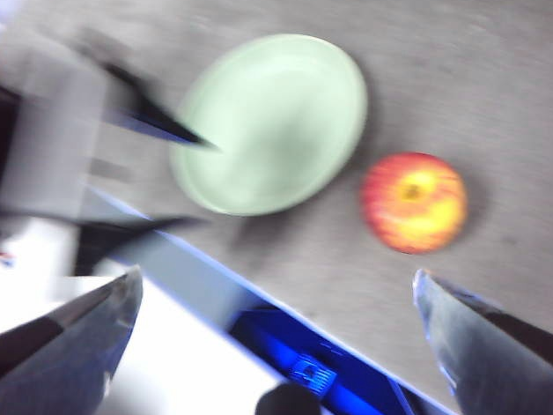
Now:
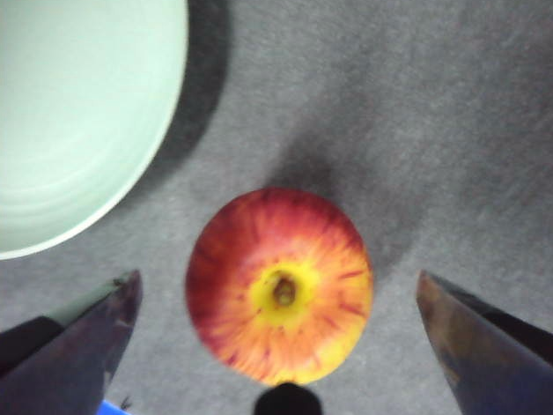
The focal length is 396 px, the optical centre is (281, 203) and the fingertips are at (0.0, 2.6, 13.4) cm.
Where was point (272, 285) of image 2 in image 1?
[406, 190]
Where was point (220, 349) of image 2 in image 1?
[378, 212]
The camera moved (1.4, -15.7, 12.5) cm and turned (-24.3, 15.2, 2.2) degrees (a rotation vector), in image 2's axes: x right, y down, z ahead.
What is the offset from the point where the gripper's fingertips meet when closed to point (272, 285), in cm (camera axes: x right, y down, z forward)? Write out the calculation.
In image 1: (406, 190)
Lens distortion: small
Corrected for the turn = (406, 190) rotated by (24.3, -15.2, -2.2) degrees = (299, 9)
Parallax in y = 9 - 285 = -276 px
Pixels from centre = 9 - 203 = -194 px
Depth = (focal length · move down - pixels from centre · move ahead) / parallax = (396 · (-15.7) - (-194) · 12.5) / (-276) = (-6217.2 - (-2425)) / (-276) = -3792.2 / (-276) = 13.7 cm
Right of the camera = (x - centre x) · depth / focal length = (272 - 281) · 13.7 / 396 = -0.3 cm
Down from the camera = (y - centre y) · depth / focal length = (285 - 203) · 13.7 / 396 = 2.8 cm
From the fingertips = (right, down, depth) - fingertips = (-0.3, 2.8, 13.7) - (0.0, 2.6, 13.4) = (-0.3, 0.2, 0.3) cm
Is that point where the fingertips would close? yes
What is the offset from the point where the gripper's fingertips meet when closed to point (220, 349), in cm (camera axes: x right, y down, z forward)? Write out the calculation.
In image 1: (378, 212)
Lens distortion: small
Corrected for the turn = (378, 212) rotated by (24.3, -15.2, -2.2) degrees = (270, 34)
Parallax in y = 34 - 349 = -315 px
Pixels from centre = 34 - 203 = -169 px
Depth = (focal length · move down - pixels from centre · move ahead) / parallax = (396 · (-15.7) - (-169) · 12.5) / (-315) = (-6217.2 - (-2112.5)) / (-315) = -4104.7 / (-315) = 13.0 cm
Right of the camera = (x - centre x) · depth / focal length = (220 - 281) · 13.0 / 396 = -2.0 cm
Down from the camera = (y - centre y) · depth / focal length = (349 - 203) · 13.0 / 396 = 4.8 cm
From the fingertips = (right, down, depth) - fingertips = (-2.0, 4.8, 13.0) - (0.0, 2.6, 13.4) = (-2.0, 2.2, -0.4) cm
Is that point where the fingertips would close? no
